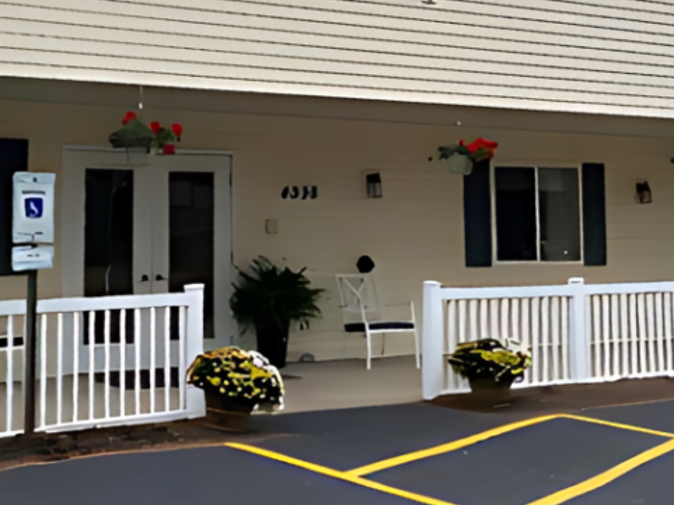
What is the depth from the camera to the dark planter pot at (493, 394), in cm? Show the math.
Opposite edges: (468, 383), (511, 383)
Actual size across the line of sight ≈ 33.7 cm
Size in pixels = 511 - 468 = 43 px
Focal length ≈ 1100 px
Distance = focal length × actual size / size in pixels = 1100 × 33.7 / 43 = 862.1 cm
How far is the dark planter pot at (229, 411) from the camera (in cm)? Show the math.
Opposite edges: (204, 395), (254, 409)
Actual size across the line of sight ≈ 35.2 cm
Size in pixels = √((254 - 204)² + (409 - 395)²) = 52 px
Distance = focal length × actual size / size in pixels = 1100 × 35.2 / 52 = 744.6 cm
